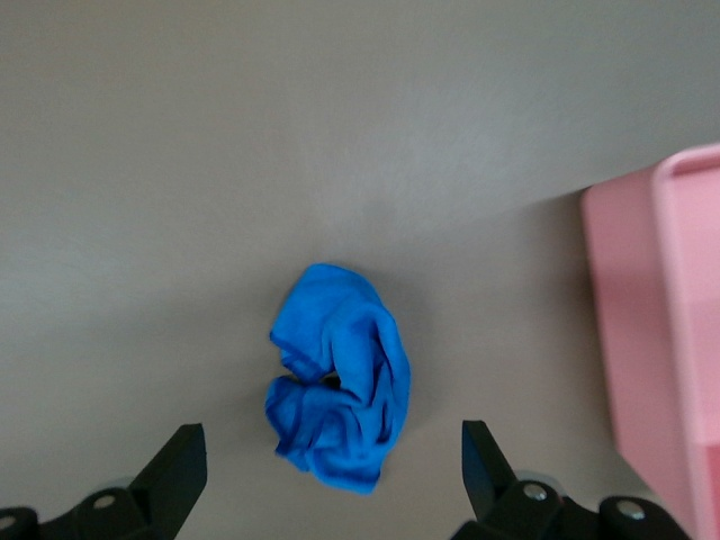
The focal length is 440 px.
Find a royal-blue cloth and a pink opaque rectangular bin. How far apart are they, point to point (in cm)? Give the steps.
Royal-blue cloth: at (333, 329), depth ≈ 28.9 cm
Pink opaque rectangular bin: at (650, 218), depth ≈ 23.9 cm
Gap across the image ≈ 19.1 cm
Depth gap = 28.9 - 23.9 = 5.0 cm
Straight-line distance = √(gap across the image² + depth gap²) = √(19.1² + 5.0²) = 19.7 cm
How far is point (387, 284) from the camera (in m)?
0.321
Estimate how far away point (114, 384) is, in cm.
33.1
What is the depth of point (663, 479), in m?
0.275
